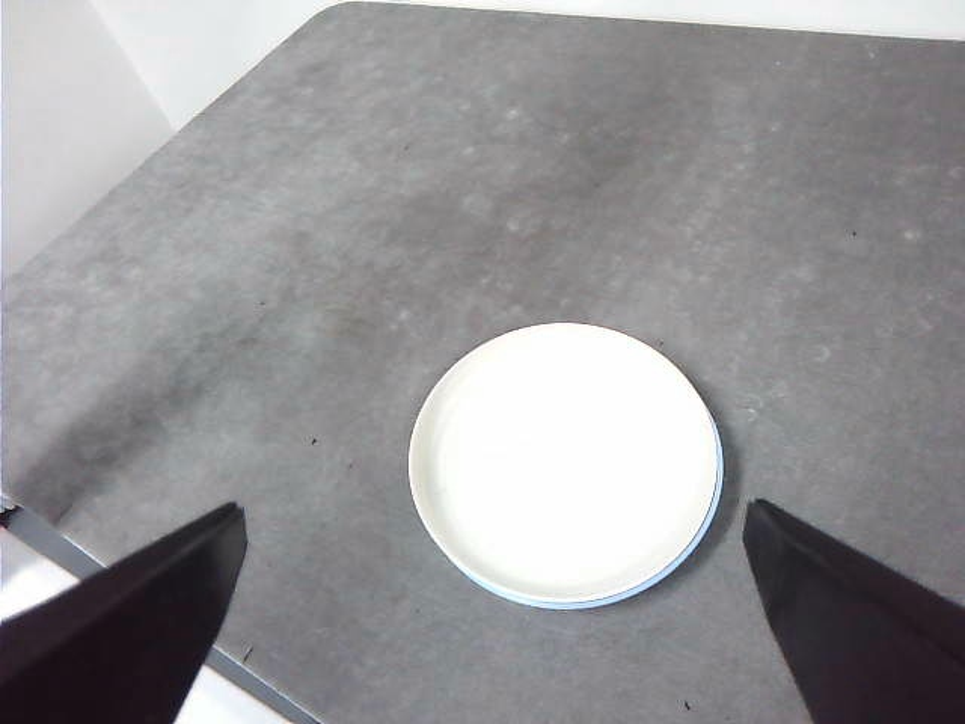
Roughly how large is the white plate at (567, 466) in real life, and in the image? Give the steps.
True size ≈ 20.0 cm
Edge pixels: (461, 570), (669, 362)
Size in pixels = sqrt((669 - 461)^2 + (570 - 362)^2) = 294 px
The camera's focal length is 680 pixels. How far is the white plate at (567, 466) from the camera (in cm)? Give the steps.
Distance = focal length * true size / size in pixels = 680 * 20.0 / 294 = 46.3 cm
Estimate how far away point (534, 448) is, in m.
0.475
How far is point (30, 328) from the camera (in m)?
0.685
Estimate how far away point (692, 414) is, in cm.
45.5
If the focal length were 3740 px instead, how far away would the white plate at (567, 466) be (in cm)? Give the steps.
Distance = focal length * true size / size in pixels = 3740 * 20.0 / 294 = 254.4 cm
